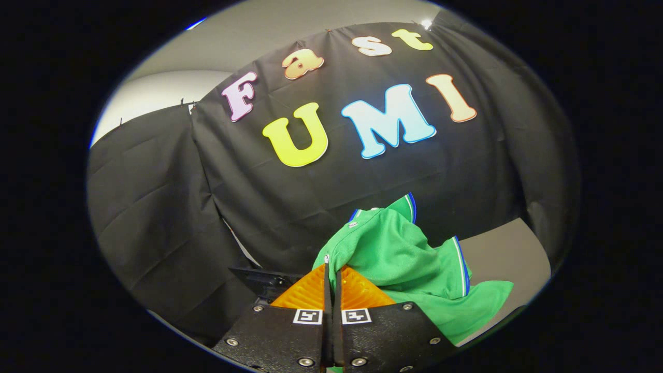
- What's the distance to pixel (207, 276) from the camera position?
- The camera depth at pixel (207, 276) is 0.626 m.
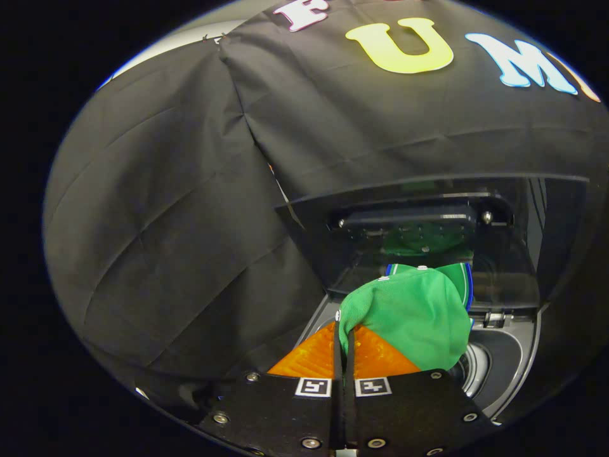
- What's the distance to pixel (180, 235) from the camera position?
- The camera depth at pixel (180, 235) is 0.567 m.
